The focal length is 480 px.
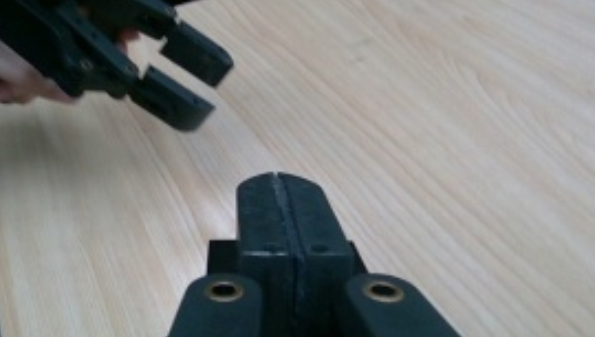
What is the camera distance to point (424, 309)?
0.224ft

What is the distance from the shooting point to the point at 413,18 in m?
0.446

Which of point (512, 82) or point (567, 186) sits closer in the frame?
point (567, 186)

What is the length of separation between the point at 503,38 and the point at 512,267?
23.1 centimetres

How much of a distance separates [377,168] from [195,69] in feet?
0.426

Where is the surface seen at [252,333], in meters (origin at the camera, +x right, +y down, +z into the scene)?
(-0.006, 0.021, 0.060)

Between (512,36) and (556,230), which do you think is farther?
(512,36)

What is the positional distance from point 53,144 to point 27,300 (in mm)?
127

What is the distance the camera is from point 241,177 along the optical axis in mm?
305

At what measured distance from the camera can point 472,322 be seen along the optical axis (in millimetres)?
240

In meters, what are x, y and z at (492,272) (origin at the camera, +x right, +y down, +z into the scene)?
(0.100, 0.054, 0.262)

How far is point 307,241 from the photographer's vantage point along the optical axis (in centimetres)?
8.1

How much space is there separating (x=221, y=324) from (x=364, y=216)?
22.9 cm

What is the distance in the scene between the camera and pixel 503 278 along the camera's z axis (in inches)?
10.19

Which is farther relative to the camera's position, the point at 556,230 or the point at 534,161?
the point at 534,161

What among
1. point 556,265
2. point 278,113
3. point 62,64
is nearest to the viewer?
point 62,64

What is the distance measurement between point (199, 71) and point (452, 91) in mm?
194

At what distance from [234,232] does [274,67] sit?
16.8 cm

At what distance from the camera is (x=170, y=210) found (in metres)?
0.284

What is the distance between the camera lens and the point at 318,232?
0.084m

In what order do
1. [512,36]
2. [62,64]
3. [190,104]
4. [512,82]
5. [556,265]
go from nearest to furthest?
1. [62,64]
2. [190,104]
3. [556,265]
4. [512,82]
5. [512,36]

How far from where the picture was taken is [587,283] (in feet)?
0.849

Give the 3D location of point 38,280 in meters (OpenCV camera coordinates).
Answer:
(-0.142, 0.062, 0.246)
